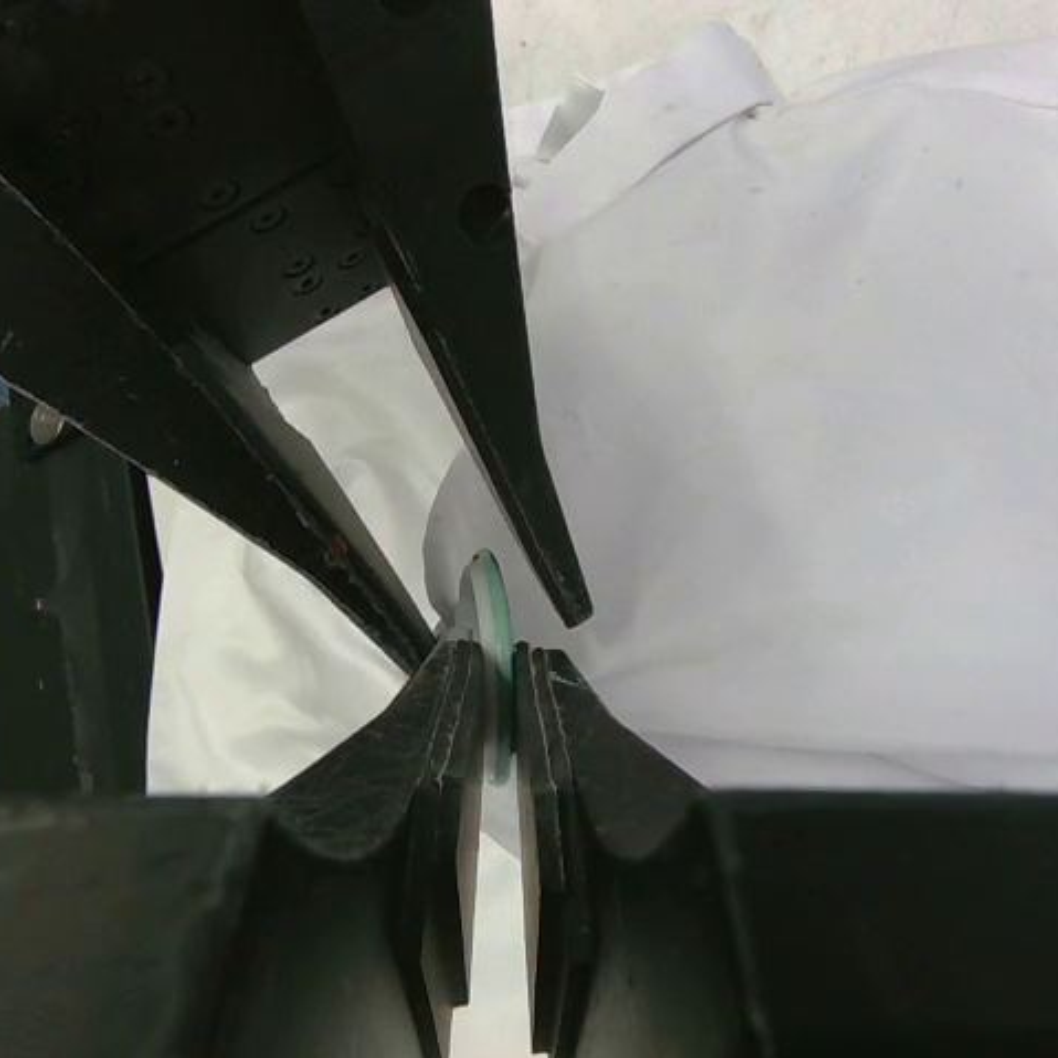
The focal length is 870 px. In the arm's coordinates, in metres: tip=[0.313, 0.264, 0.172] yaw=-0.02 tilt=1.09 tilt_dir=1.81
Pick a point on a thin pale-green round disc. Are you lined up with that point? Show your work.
Thin pale-green round disc: pixel (489, 593)
Going straight down, the gripper lands at: (486, 636)
Offset right in the picture ≈ 0.000 m
Offset up in the picture ≈ 0.007 m
Picture right, in the arm's axes = (cos(yaw), sin(yaw)) = (cos(-0.02), sin(-0.02)) = (1.000, -0.020)
Picture up, in the arm's axes = (-sin(yaw), cos(yaw)) = (0.020, 1.000)
Move = offset right * picture right + offset up * picture up = 0.000 * (1.000, -0.020) + 0.007 * (0.020, 1.000) = (0.000, 0.007) m
Target = tip + move = (0.313, 0.264) + (0.000, 0.007) = (0.313, 0.271) m
Length of the move = sqrt(0.000^2 + 0.007^2) = 0.007 m
Lined up (within 0.02 m)? 0.007 < 0.02, so yes
